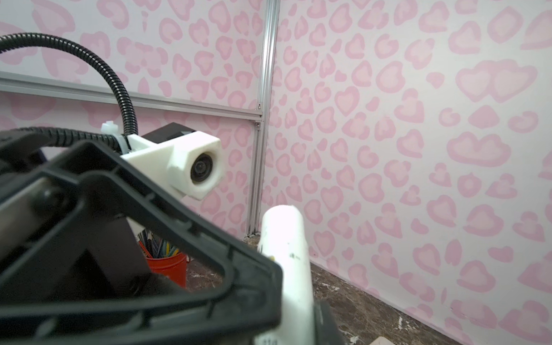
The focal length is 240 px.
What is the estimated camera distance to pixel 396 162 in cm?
59.0

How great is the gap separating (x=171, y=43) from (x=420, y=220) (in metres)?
0.729

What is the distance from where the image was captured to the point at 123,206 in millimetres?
80

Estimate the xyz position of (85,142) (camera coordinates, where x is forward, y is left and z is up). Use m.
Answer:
(0.080, 0.062, 0.009)

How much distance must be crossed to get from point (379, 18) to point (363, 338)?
69.1cm

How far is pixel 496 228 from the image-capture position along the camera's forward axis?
474mm

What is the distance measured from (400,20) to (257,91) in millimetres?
460

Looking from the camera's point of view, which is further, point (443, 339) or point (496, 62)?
point (443, 339)

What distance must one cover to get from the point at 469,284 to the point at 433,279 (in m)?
0.065

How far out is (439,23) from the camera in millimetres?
516

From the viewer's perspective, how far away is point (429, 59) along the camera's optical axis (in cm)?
53.3

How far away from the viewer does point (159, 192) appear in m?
0.079

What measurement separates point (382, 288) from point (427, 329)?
12.4 cm

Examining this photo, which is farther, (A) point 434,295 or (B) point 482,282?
(A) point 434,295

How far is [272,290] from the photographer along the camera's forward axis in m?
0.065

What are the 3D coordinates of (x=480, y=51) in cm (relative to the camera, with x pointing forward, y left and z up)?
(47.4, -41.9, 23.2)

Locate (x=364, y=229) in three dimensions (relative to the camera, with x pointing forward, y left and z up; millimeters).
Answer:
(652, -238, -142)

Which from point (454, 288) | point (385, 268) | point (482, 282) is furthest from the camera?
point (385, 268)

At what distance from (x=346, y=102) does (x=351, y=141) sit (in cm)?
10.2

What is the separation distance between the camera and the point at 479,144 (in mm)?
484

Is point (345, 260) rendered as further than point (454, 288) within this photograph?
Yes

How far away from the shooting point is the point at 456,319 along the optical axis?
1.727ft

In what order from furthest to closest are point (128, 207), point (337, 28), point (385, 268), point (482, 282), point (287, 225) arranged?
point (337, 28), point (385, 268), point (482, 282), point (287, 225), point (128, 207)
